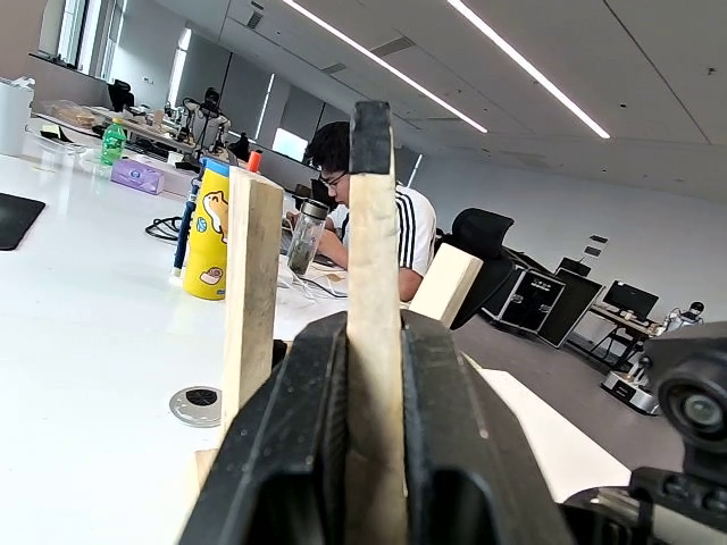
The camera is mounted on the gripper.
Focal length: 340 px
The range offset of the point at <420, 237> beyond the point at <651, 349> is 94.2cm.
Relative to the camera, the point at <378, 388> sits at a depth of 7.2cm.
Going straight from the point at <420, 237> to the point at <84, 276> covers 82.1cm.
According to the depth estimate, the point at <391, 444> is 6.9cm from the camera.
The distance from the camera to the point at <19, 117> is 85.6cm.
